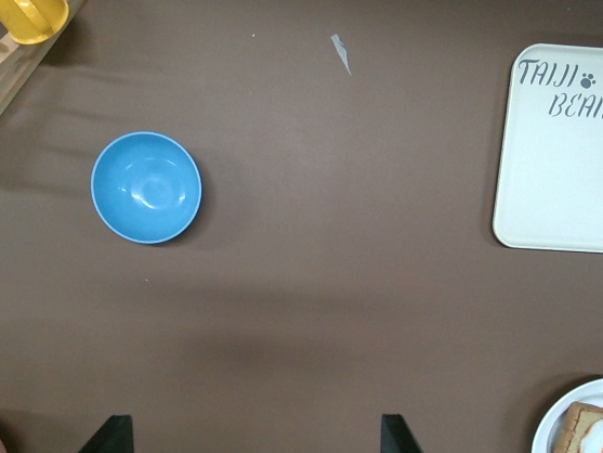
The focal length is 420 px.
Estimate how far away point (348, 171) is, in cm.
56.2
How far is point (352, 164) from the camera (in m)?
0.561
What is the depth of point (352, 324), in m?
0.592
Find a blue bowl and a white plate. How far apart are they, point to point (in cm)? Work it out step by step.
Blue bowl: pixel (145, 178), depth ≈ 54.5 cm
White plate: pixel (561, 197), depth ≈ 56.9 cm
Offset in the image plane ≈ 56.0 cm
Depth offset = 56.9 − 54.5 = 2.4 cm
Straight-line distance = √(offset in the image plane² + depth offset²) = √(56.0² + 2.4²) = 56.1 cm
